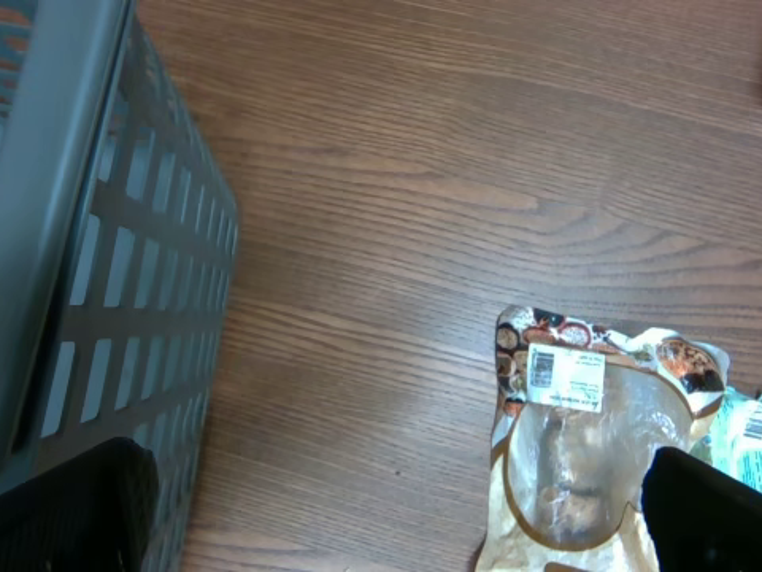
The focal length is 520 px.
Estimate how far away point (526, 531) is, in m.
0.346
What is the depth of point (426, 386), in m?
0.374
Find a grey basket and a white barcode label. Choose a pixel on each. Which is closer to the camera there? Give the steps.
Grey basket: at (64, 223), depth ≈ 10.0 cm
White barcode label: at (564, 371), depth ≈ 34.1 cm
Comparison: 10.0 < 34.1
Closer: grey basket
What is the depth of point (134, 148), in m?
0.159
